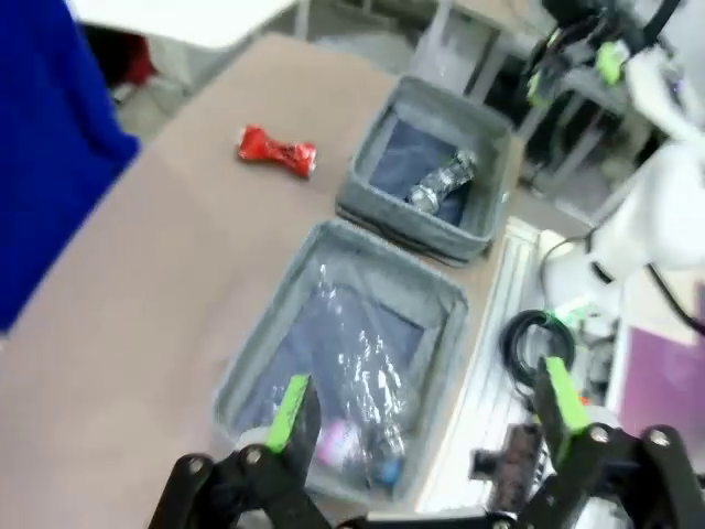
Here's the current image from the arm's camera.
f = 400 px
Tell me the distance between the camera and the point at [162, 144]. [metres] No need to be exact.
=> 0.59 m
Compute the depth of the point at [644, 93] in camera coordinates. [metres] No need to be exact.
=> 1.22 m
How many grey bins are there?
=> Two
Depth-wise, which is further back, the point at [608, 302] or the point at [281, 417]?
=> the point at [608, 302]
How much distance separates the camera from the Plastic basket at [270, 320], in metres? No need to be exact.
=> 0.46 m
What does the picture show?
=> A robot gripper's view of a brown table with grey containers and a few packaged items.
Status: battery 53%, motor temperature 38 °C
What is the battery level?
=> 53%
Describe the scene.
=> A brown tabletop holds two grey bins, one with a shiny silvery item and the other with clear plastic packaging. A red wrapped item lies on the table near the bins. Black gripper fingers with green pads reach in from the bottom, and a white robot arm and cables are on the right.
